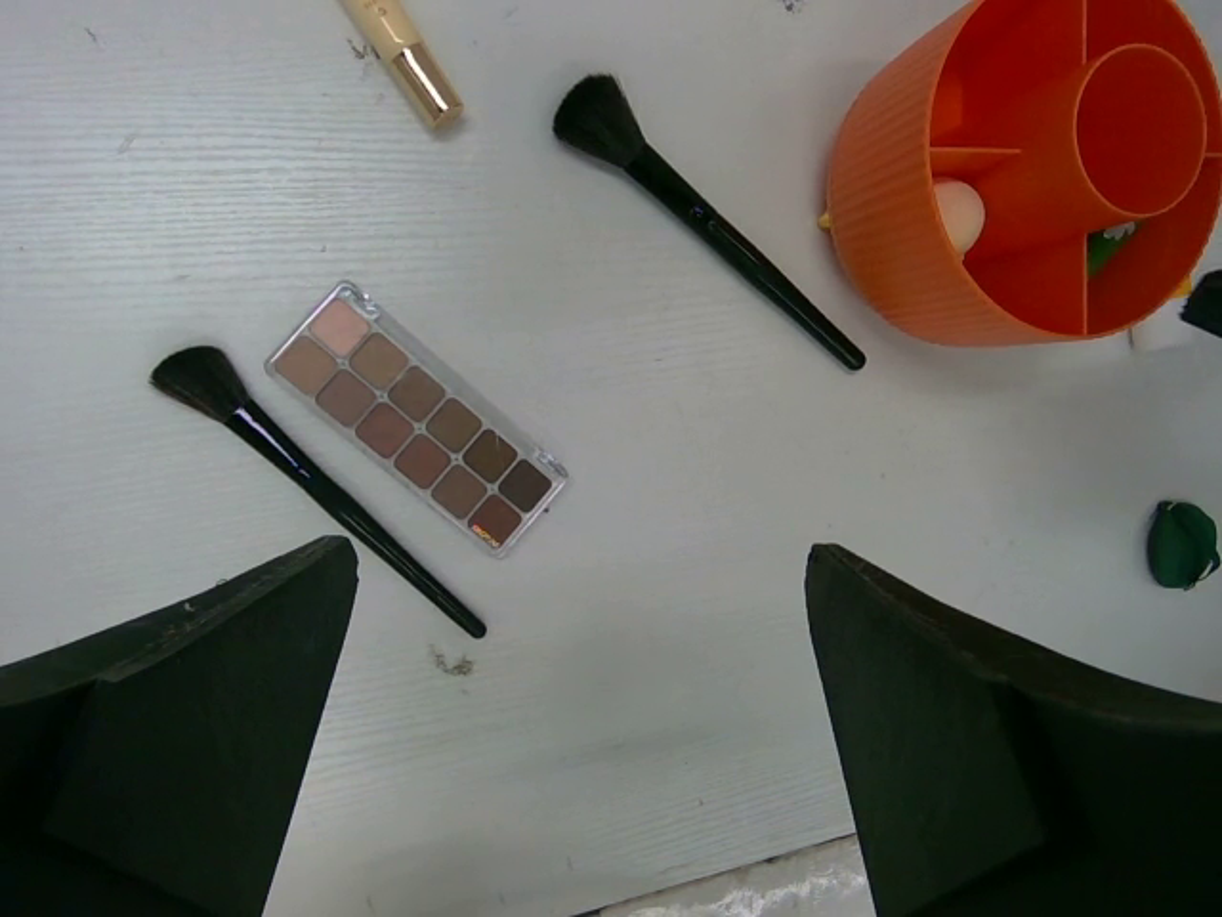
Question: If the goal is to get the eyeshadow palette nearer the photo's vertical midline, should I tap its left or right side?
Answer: left

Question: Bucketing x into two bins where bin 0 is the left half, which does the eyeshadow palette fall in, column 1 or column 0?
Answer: column 0

